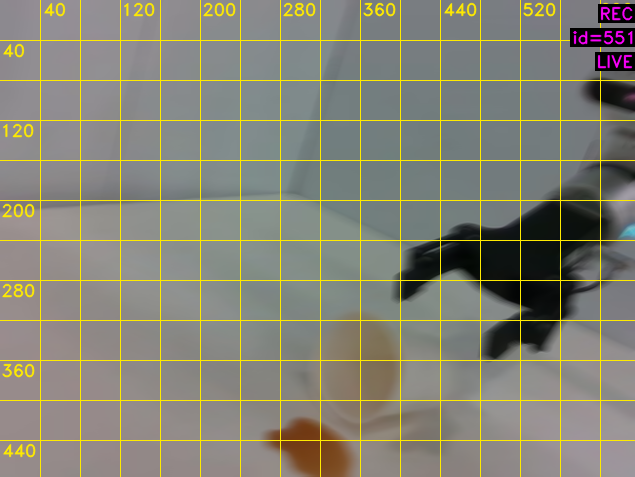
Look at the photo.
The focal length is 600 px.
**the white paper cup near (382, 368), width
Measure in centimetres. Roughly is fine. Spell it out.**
Six centimetres

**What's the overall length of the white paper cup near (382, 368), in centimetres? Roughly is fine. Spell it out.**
Ten centimetres

